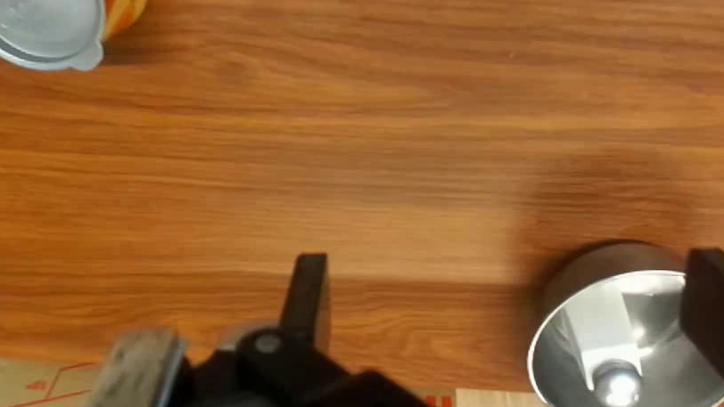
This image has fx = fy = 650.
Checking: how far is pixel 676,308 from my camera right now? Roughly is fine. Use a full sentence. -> As far as I can tell, pixel 676,308 is 0.39 m from the camera.
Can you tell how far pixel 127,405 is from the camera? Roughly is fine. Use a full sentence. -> In this image, the depth of pixel 127,405 is roughly 0.10 m.
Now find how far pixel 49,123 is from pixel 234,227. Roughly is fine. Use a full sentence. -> Measured point to point, pixel 234,227 and pixel 49,123 are 0.12 m apart.
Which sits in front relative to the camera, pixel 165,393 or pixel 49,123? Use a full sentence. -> When pixel 165,393 and pixel 49,123 are compared by distance to the camera, the closer is pixel 165,393.
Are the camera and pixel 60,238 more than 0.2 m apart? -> Yes.
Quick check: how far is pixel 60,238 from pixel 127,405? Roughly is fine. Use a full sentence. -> The estimated distance from pixel 127,405 to pixel 60,238 is 0.35 m.
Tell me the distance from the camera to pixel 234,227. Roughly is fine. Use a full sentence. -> The camera sees pixel 234,227 at a depth of 0.40 m.
